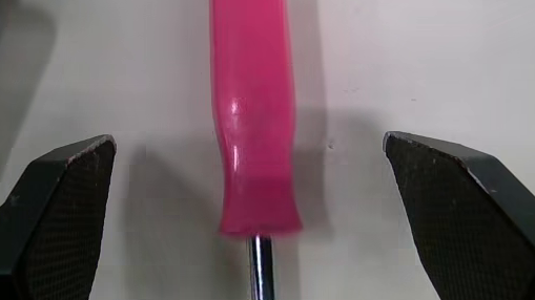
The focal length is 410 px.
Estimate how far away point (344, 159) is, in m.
0.110
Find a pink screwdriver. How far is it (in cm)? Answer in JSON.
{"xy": [250, 126], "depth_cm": 9.5}
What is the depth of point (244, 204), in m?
0.090
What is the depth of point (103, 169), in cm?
9.0
